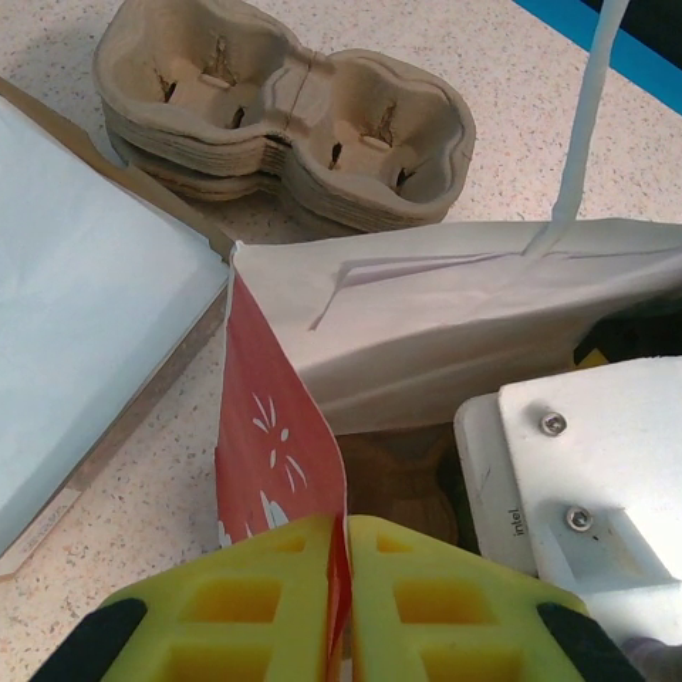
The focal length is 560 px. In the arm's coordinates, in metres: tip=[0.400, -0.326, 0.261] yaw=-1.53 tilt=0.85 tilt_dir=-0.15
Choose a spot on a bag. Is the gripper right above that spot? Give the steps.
Bag: pixel (282, 426)
Going straight down, the gripper lands at: (254, 546)
Error right in the image ≈ -0.010 m (as if seen from straight overhead; perspective puts the point's pixel right of the landing spot)
Error up in the image ≈ 0.021 m
Image right, in the arm's axes = (cos(yaw), sin(yaw)) = (cos(-1.53), sin(-1.53)) = (0.041, -0.999)
Image up, in the arm's axes = (-sin(yaw), cos(yaw)) = (0.999, 0.041)
Move = error right × image right + error up × image up = -0.010 × (0.041, -0.999) + 0.021 × (0.999, 0.041) = (0.021, 0.011) m
New position = tip + move = (0.400, -0.326) + (0.021, 0.011) = (0.421, -0.315) m
Length of the move = √(0.021² + 0.011²) = 0.024 m
Lined up (within 0.02 m)? 0.024 ≥ 0.02, so no
